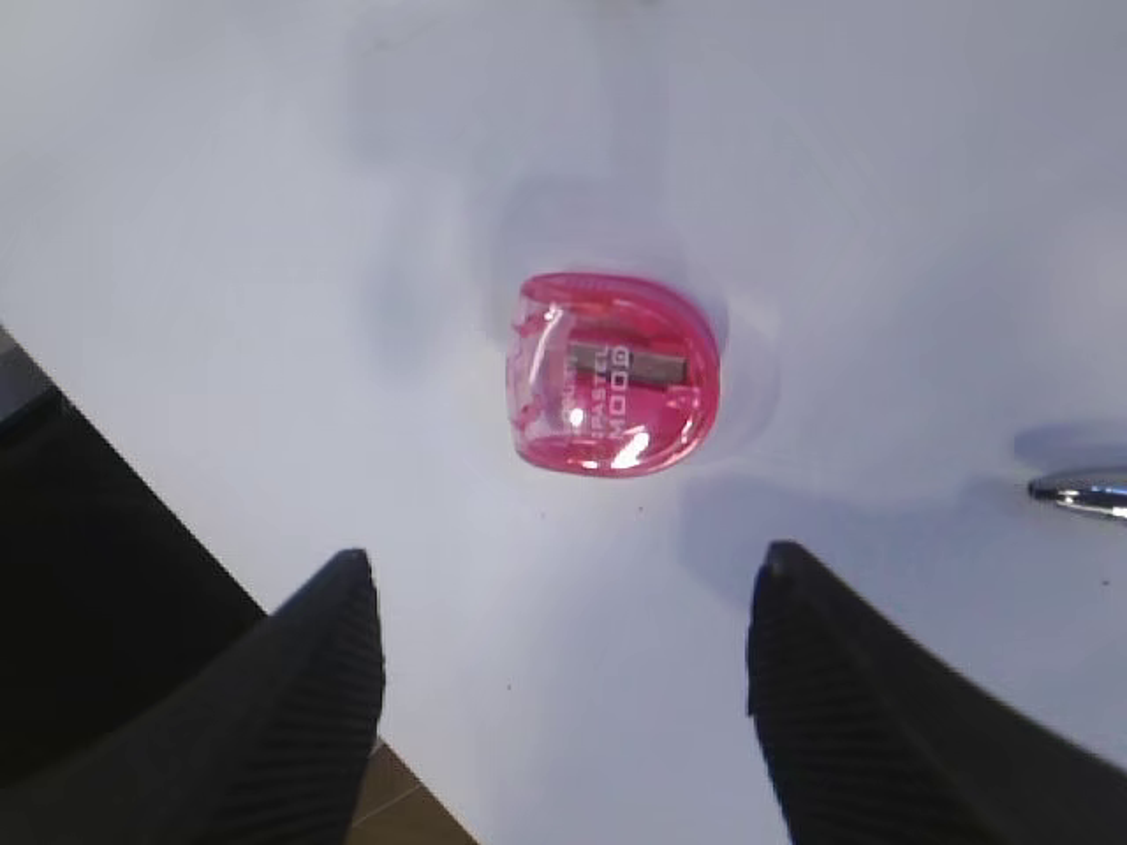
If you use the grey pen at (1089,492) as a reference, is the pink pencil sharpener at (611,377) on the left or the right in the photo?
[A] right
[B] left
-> B
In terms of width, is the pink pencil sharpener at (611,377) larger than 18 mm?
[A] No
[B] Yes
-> B
